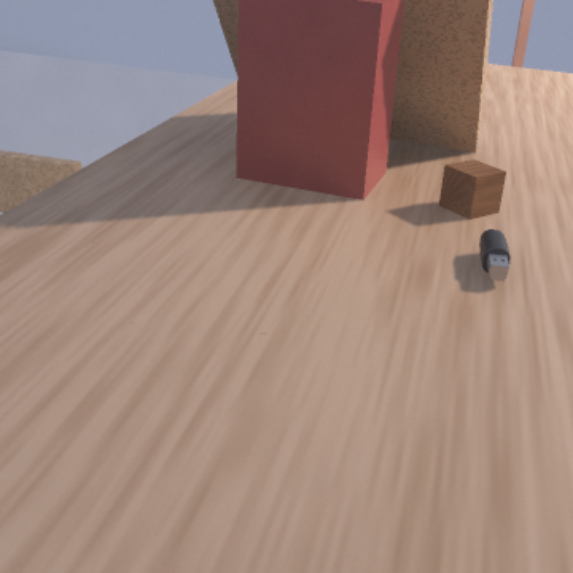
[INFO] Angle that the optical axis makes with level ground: 27 deg
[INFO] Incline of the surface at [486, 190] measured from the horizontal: 90 deg
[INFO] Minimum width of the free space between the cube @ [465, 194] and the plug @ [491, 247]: 4 centimeters
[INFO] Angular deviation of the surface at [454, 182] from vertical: 0 deg
